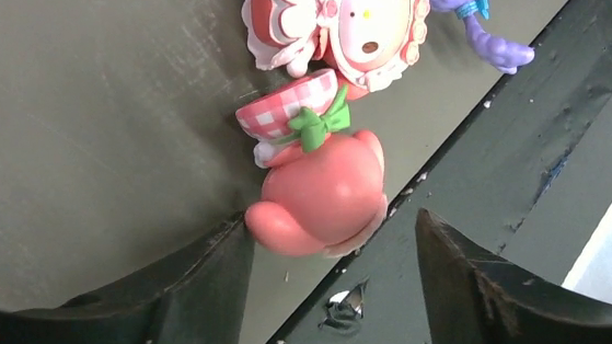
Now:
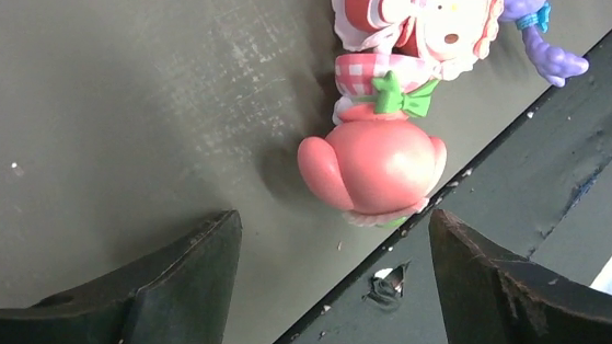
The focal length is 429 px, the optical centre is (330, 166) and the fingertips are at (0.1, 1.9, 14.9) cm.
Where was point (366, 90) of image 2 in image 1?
[284, 131]
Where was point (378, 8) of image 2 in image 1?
[278, 23]
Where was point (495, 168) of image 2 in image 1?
[453, 166]
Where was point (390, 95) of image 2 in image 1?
[313, 130]
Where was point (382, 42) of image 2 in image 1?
[295, 57]
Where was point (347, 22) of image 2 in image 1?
[257, 38]
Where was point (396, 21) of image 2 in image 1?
[303, 35]
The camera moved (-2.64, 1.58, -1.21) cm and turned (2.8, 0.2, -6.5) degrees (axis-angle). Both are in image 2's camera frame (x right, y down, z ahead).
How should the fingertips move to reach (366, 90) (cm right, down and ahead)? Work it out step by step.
Match in image 1: (284, 131)
Lens distortion: small
With the camera's turn undone = (284, 131) rotated by (-2.8, -0.2, 6.5) degrees = (286, 147)
Parallax in x = 286 - 366 = -80 px
Pixels from centre = 286 - 330 = -44 px
Depth = (focal length * move right - pixels from centre * move ahead) / parallax = (429 * (-2.64) - (-44) * (-1.21)) / (-80) = (-1132.56 - 53.24) / (-80) = -1185.8 / (-80) = 14.8 cm
Right of the camera = (x - centre x) * depth / focal length = (366 - 330) * 14.8 / 429 = 1.2 cm
Down from the camera = (y - centre y) * depth / focal length = (90 - 166) * 14.8 / 429 = -2.6 cm
From the fingertips = (right, down, depth) - fingertips = (1.2, -2.6, 14.8) - (0.1, 1.9, 14.9) = (1.1, -4.5, -0.1) cm
Between the fingers? no
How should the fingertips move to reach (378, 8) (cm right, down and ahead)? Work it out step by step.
Match in image 1: (278, 23)
Lens distortion: small
With the camera's turn undone = (278, 23) rotated by (-2.8, -0.2, 6.5) degrees = (292, 41)
Parallax in x = 292 - 378 = -86 px
Pixels from centre = 292 - 330 = -38 px
Depth = (focal length * move right - pixels from centre * move ahead) / parallax = (429 * (-2.64) - (-38) * (-1.21)) / (-86) = (-1132.56 - 45.98) / (-86) = -1178.54 / (-86) = 13.7 cm
Right of the camera = (x - centre x) * depth / focal length = (378 - 330) * 13.7 / 429 = 1.5 cm
Down from the camera = (y - centre y) * depth / focal length = (8 - 166) * 13.7 / 429 = -5.0 cm
From the fingertips = (right, down, depth) - fingertips = (1.5, -5.0, 13.7) - (0.1, 1.9, 14.9) = (1.4, -6.9, -1.2) cm
Between the fingers? no
